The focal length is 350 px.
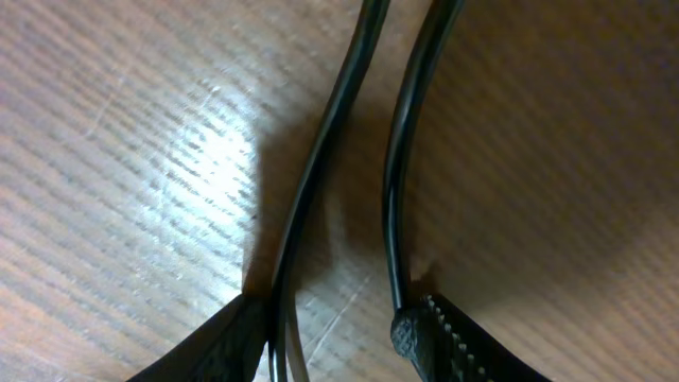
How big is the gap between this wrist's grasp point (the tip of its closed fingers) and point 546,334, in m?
0.060

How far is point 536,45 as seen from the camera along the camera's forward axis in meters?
0.069

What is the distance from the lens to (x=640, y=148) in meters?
0.077

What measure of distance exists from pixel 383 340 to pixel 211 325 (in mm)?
50

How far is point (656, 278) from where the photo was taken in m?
0.090

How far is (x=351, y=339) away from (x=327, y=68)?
0.240 feet

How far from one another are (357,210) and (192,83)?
0.151ft

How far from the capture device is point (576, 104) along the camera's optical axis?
0.241 feet

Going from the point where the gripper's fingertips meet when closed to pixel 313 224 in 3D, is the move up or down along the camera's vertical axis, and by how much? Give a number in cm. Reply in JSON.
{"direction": "up", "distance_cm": 2.6}

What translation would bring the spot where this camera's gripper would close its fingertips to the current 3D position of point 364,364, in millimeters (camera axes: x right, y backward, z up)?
(8, -7, -18)

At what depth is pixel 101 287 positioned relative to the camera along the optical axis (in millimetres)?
92

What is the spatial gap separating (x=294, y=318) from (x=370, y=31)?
7.5cm

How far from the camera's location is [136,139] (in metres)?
0.077

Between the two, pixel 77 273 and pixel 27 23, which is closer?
pixel 27 23

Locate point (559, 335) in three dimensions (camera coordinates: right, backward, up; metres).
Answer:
(0.062, -0.097, -0.041)

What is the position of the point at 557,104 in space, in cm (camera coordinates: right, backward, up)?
(4.6, -7.3, 1.9)

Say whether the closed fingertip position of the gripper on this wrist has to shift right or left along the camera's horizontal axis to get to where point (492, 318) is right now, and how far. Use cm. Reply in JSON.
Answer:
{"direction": "right", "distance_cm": 4.3}

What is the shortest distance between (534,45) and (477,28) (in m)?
0.012

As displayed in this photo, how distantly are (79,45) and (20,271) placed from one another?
64mm

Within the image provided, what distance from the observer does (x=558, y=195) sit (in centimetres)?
8.1

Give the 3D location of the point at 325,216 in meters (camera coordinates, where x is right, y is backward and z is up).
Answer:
(-0.004, -0.084, -0.006)

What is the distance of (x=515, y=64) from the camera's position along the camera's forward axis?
71 mm

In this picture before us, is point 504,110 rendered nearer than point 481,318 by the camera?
Yes

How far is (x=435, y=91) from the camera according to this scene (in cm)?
7.3
